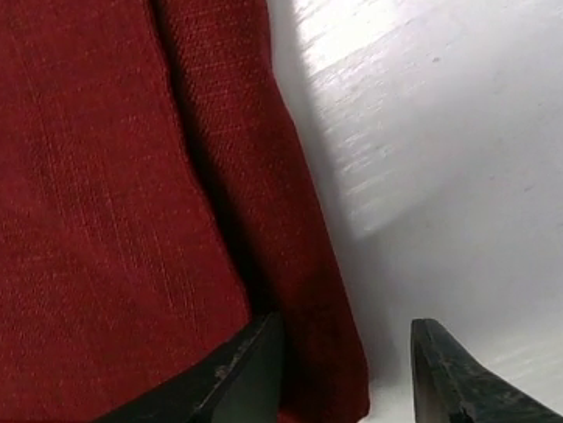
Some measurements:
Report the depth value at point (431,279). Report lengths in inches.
6.5 in
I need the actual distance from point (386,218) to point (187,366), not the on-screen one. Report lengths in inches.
3.2 in
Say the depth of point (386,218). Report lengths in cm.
16.3 cm
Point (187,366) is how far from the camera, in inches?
7.7 in
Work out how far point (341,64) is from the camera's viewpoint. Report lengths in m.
0.154 m
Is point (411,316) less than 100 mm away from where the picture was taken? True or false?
false
